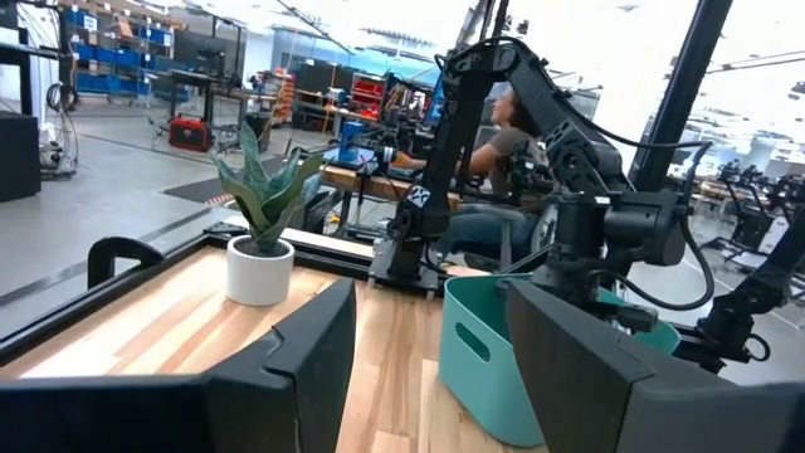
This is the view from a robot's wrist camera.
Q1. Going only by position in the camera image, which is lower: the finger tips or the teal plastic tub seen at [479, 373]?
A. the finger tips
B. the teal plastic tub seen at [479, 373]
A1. B. the teal plastic tub seen at [479, 373]

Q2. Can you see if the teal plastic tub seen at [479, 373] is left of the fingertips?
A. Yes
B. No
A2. B. No

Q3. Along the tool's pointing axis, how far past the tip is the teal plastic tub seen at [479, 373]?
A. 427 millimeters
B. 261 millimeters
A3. B. 261 millimeters

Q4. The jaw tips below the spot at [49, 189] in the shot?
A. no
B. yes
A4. B. yes

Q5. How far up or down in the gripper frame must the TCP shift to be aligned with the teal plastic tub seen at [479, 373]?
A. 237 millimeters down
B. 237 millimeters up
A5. A. 237 millimeters down

